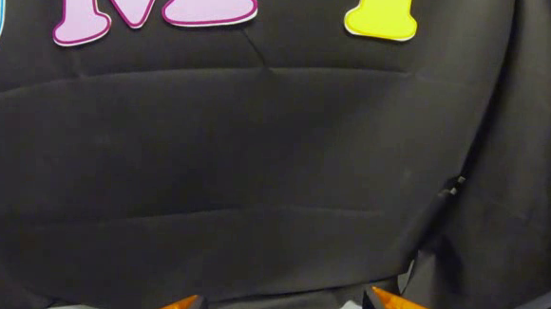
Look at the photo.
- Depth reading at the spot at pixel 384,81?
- Approximately 55.4 centimetres.
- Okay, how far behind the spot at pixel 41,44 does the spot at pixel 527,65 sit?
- Roughly 8.8 centimetres.
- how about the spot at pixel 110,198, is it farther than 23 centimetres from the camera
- Yes
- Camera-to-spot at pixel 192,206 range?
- About 62.2 centimetres from the camera.
